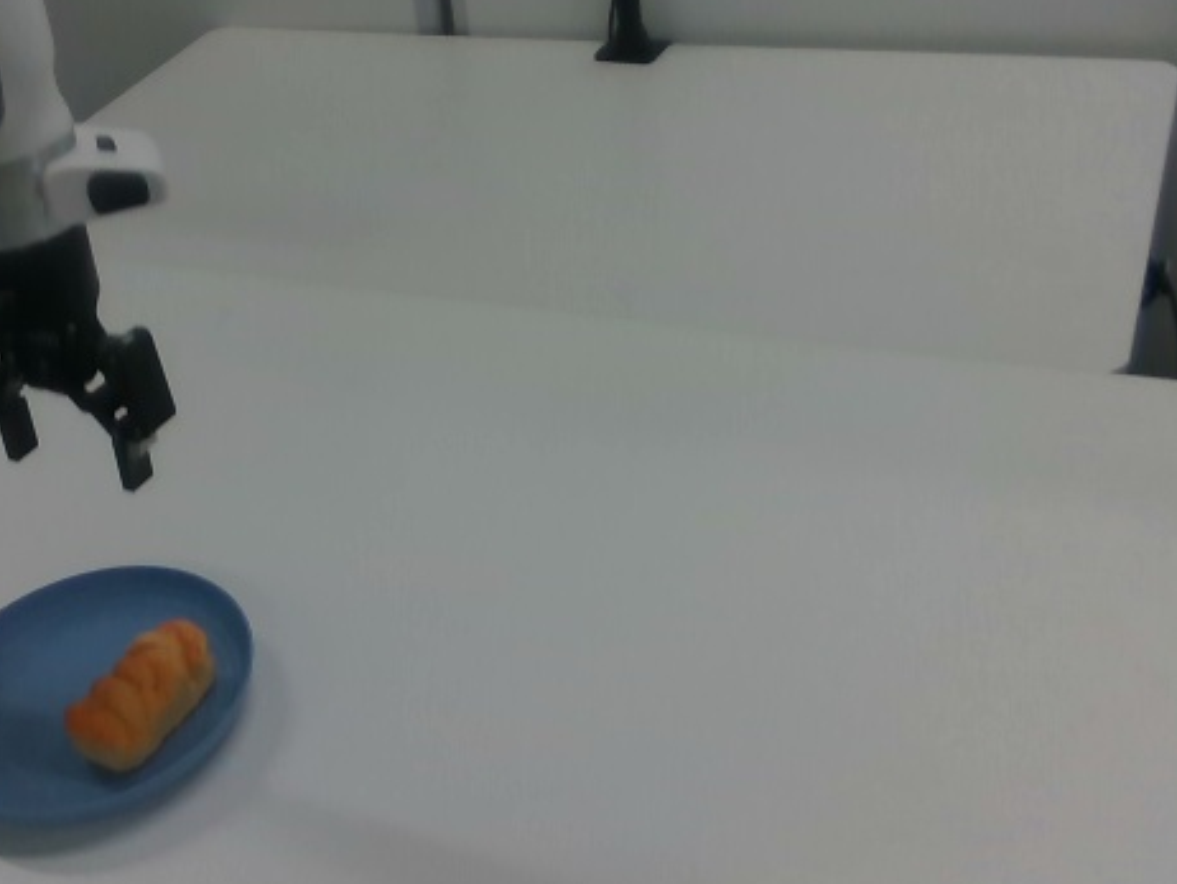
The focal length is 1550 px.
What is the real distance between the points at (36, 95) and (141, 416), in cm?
18.7
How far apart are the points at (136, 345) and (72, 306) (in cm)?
4.1
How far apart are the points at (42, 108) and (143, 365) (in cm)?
15.6
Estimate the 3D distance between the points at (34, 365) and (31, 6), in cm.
21.5
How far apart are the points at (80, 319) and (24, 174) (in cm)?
9.7
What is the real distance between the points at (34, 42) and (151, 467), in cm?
26.1
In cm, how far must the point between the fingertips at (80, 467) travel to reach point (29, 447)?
4.3
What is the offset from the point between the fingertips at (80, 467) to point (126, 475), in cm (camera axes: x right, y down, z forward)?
3.5, 0.2, -3.7
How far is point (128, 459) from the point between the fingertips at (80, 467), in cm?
5.4
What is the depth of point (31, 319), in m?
0.852
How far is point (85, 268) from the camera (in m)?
0.866
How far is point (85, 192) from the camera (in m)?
0.829
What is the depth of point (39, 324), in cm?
85.4
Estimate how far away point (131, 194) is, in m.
0.840
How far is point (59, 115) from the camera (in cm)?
82.3
